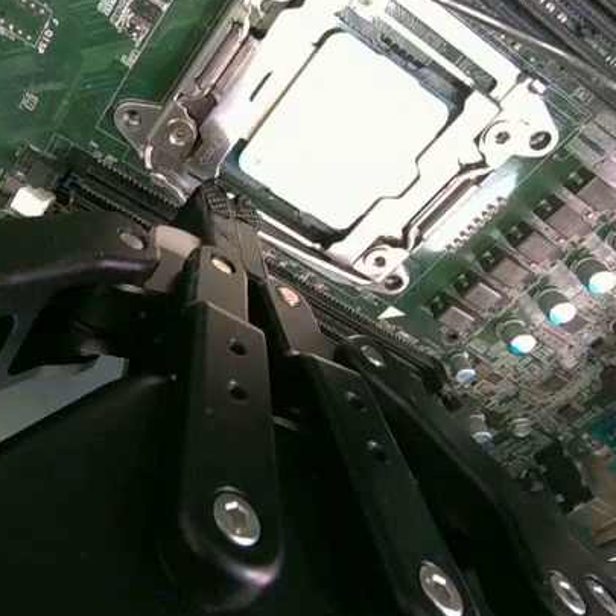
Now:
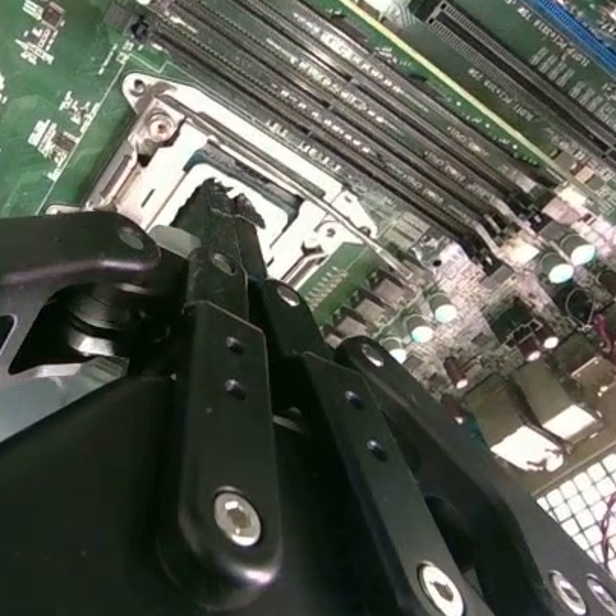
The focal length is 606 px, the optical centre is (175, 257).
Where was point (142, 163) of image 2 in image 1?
[256, 35]
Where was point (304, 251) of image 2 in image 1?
[461, 167]
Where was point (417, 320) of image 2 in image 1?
[594, 264]
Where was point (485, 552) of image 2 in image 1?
on the gripper
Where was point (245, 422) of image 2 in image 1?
on the gripper
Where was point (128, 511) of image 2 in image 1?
on the gripper
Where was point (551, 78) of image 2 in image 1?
out of view
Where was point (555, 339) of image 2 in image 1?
out of view
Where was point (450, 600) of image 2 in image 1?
on the gripper
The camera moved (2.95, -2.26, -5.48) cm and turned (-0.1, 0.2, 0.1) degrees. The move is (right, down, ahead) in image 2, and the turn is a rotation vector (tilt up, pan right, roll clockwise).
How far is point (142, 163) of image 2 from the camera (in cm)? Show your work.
Same point in image 1: (256, 35)
Lens distortion: small
With the camera's turn undone = (256, 35) rotated by (0.1, -0.2, -0.1) degrees = (254, 34)
Parallax in y = 34 - 163 = -129 px
Pixels from centre = 34 - 257 = -223 px
Depth = (focal length * move down - pixels from centre * move ahead) / parallax = (606 * (-2.26) - (-223) * (-5.48)) / (-129) = (-1369.56 - 1222.04) / (-129) = -2591.6 / (-129) = 20.1 cm
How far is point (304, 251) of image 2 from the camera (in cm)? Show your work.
Same point in image 1: (461, 167)
Lens distortion: small
With the camera's turn undone = (461, 167) rotated by (0.1, -0.2, -0.1) degrees = (458, 166)
Parallax in x = 458 - 304 = 154 px
Pixels from centre = 458 - 175 = 283 px
Depth = (focal length * move right - pixels from centre * move ahead) / parallax = (606 * 2.95 - 283 * (-5.48)) / 154 = (1787.7 - (-1550.84)) / 154 = 3338.54 / 154 = 21.7 cm
